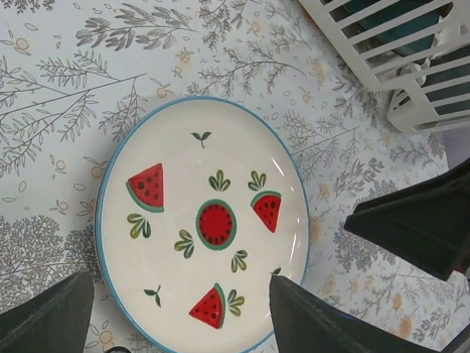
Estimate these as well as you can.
Query: What is the distance that the fingertips are from the white slotted basket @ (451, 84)?
a. 84.0 centimeters
b. 39.9 centimeters
Result: b
Query: The distance from the gripper fingertips to the plate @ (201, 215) is what?
a. 4.0 centimeters
b. 2.0 centimeters
c. 8.3 centimeters
d. 17.0 centimeters
Result: d
